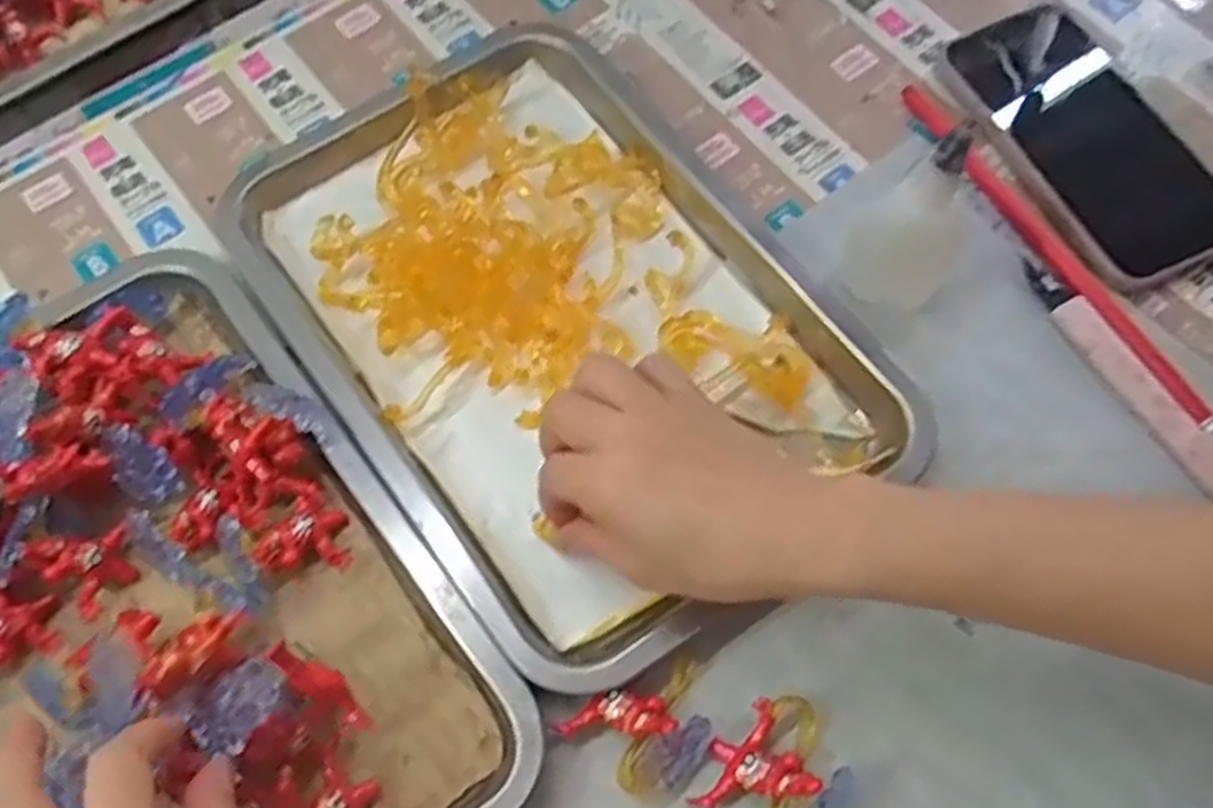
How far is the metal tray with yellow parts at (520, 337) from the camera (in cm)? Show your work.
Endpoints: (310, 131), (677, 646)
True span ≈ 29.1 cm
Span in pixels = √((677 − 310)² + (646 − 131)²) = 632 px
Focal length ≈ 910 px
Distance from the camera = focal length × true span / span in pixels = 910 × 29.1 / 632 = 41.9 cm
